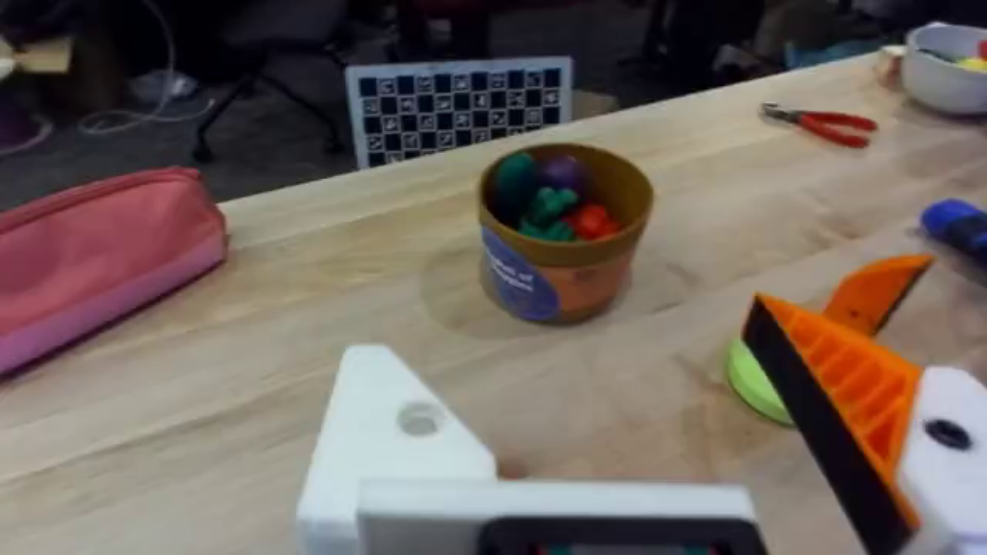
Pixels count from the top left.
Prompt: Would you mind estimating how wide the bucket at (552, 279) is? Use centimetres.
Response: Around 12.0 centimetres.

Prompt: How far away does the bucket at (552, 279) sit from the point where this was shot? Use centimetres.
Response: Around 42.8 centimetres.

